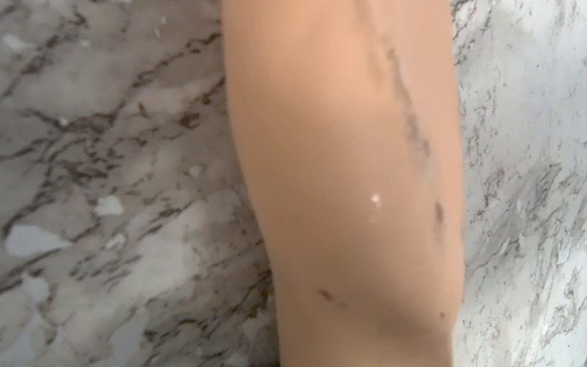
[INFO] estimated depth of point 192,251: 10.3 cm
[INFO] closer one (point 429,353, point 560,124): Point 429,353
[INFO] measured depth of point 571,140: 26.1 cm
